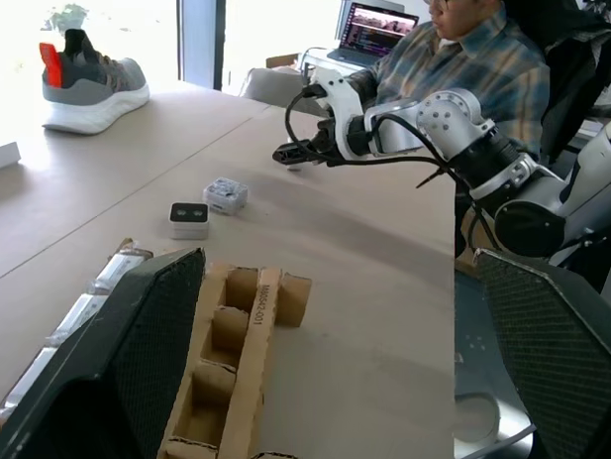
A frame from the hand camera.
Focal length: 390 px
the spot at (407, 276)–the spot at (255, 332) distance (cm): 19.9
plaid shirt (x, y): (470, 54)
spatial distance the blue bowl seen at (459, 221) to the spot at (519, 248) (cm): not in frame
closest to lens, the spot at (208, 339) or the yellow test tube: no yellow test tube visible
